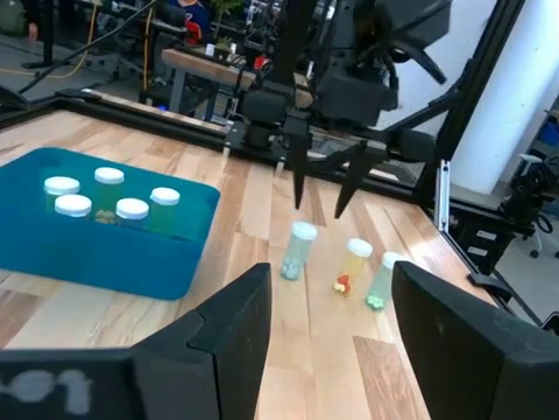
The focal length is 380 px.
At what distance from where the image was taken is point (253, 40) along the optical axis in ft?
7.16

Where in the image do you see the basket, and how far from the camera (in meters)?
(79,252), 0.315 meters

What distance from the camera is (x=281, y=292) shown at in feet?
1.31

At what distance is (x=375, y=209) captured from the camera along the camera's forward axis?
708mm

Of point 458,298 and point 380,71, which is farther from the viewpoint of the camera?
point 380,71

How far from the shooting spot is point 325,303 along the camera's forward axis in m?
0.40

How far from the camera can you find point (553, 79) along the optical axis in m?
3.93

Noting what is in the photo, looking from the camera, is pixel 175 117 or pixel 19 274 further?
pixel 175 117

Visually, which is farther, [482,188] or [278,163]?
[482,188]

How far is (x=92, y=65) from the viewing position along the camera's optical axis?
459.6 centimetres

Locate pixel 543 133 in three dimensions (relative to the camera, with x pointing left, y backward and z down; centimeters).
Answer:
(-324.0, -440.5, -93.7)

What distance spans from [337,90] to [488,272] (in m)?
0.74

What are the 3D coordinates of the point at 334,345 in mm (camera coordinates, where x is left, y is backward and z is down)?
(-52, -347, 126)

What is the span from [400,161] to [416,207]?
1.465 ft

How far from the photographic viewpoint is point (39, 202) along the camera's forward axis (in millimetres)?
398

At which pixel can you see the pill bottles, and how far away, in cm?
[299,250], 40.6 cm

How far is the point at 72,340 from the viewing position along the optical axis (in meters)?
0.28

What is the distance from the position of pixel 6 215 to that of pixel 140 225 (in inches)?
3.82

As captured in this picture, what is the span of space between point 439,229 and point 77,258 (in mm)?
605
